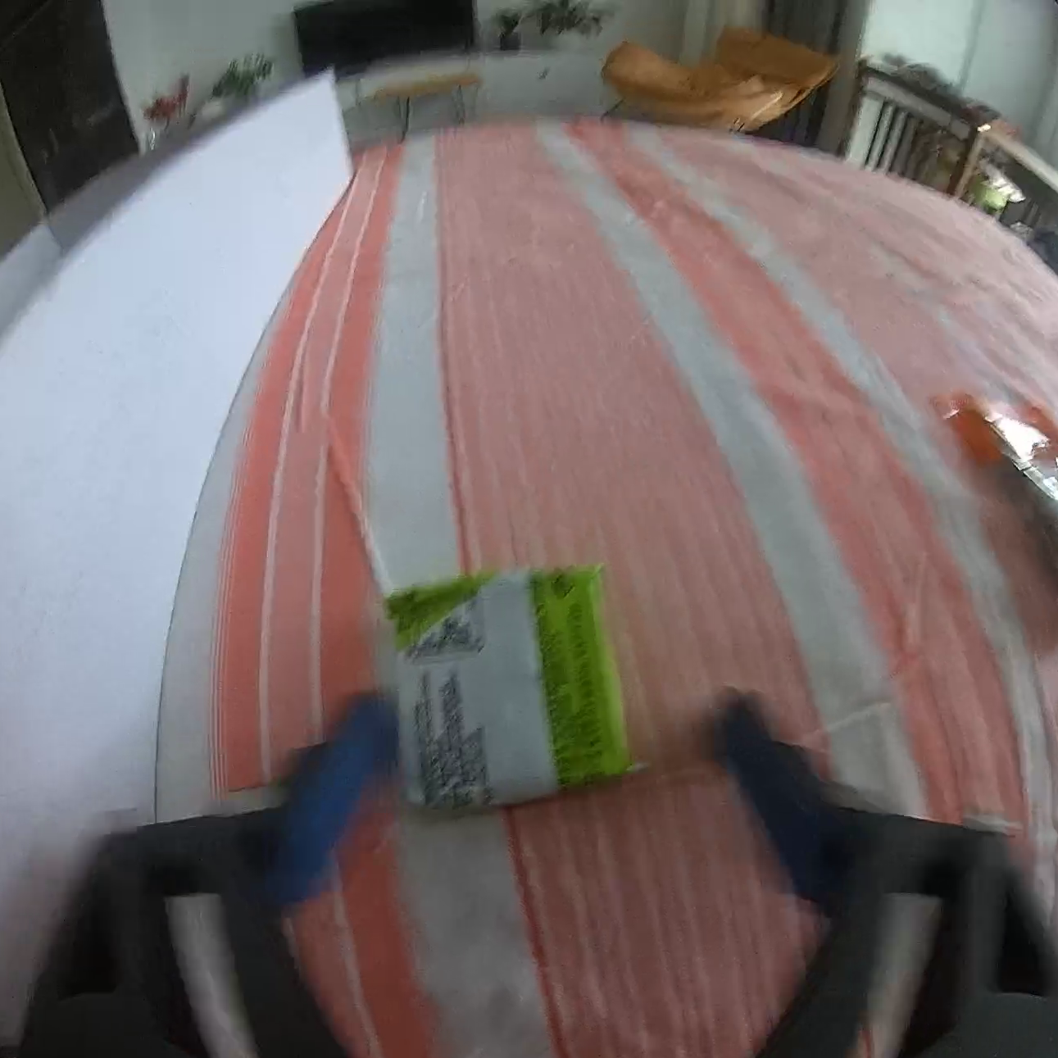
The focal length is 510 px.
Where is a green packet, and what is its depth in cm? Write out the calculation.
Position in the image: (509, 693)
Edge pixels: (488, 573), (521, 801)
Size in the image = √((521 − 488)² + (801 − 573)²) = 230 px
Physical size ≈ 5.2 cm
Distance = focal length × physical size / size in the image = 510 × 5.2 / 230 = 11.5 cm
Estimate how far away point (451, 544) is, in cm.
14.7
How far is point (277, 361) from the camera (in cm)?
18.9
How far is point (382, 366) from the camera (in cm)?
18.3
